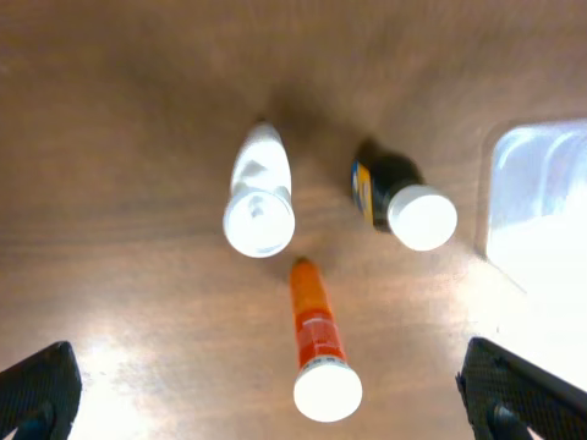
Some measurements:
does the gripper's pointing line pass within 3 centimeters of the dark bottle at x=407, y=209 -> No
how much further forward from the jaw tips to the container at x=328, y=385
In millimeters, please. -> 71 millimeters
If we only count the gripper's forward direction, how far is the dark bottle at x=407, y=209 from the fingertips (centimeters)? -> 10.7 centimeters
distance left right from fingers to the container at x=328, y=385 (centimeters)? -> 2.8 centimeters to the right
